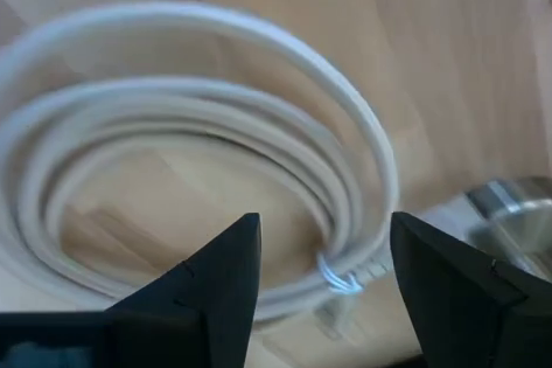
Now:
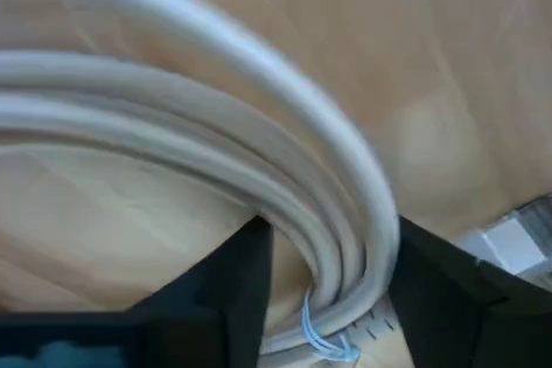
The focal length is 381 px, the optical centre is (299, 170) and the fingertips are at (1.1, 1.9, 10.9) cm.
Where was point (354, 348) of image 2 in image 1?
[358, 283]
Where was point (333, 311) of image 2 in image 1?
[343, 259]
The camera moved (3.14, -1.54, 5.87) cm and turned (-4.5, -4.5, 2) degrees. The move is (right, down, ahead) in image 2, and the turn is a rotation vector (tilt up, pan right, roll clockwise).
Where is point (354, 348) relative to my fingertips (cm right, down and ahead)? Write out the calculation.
Same point in image 1: (358, 283)
Lens distortion: small
With the camera's turn undone = (358, 283) rotated by (4.5, 4.5, -2) degrees = (391, 250)
Parallax in y = 250 − 348 = -98 px
Pixels from centre = 250 − 170 = 80 px
Depth = (focal length × move down − pixels from centre × move ahead) ÷ parallax = (381 × (-1.54) − 80 × 5.87) ÷ (-98) = (-586.74 − 469.6) ÷ (-98) = -1056.34 ÷ (-98) = 10.8 cm
Right of the camera = (x − centre x) × depth ÷ focal length = (354 − 299) × 10.8 ÷ 381 = 1.6 cm
Down from the camera = (y − centre y) × depth ÷ focal length = (348 − 170) × 10.8 ÷ 381 = 5.0 cm
Offset = (right, down, depth) − fingertips = (1.6, 5.0, 10.8) − (1.1, 1.9, 10.9) = (0.5, 3.1, -0.1) cm
Between the fingers? no
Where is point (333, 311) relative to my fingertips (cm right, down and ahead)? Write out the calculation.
Same point in image 1: (343, 259)
Lens distortion: small
With the camera's turn undone = (343, 259) rotated by (4.5, 4.5, -2) degrees = (375, 227)
Parallax in y = 227 − 311 = -84 px
Pixels from centre = 227 − 170 = 57 px
Depth = (focal length × move down − pixels from centre × move ahead) ÷ parallax = (381 × (-1.54) − 57 × 5.87) ÷ (-84) = (-586.74 − 334.59) ÷ (-84) = -921.33 ÷ (-84) = 11.0 cm
Right of the camera = (x − centre x) × depth ÷ focal length = (333 − 299) × 11.0 ÷ 381 = 1.0 cm
Down from the camera = (y − centre y) × depth ÷ focal length = (311 − 170) × 11.0 ÷ 381 = 4.1 cm
Offset = (right, down, depth) − fingertips = (1.0, 4.1, 11.0) − (1.1, 1.9, 10.9) = (-0.1, 2.2, 0.1) cm
Between the fingers? no
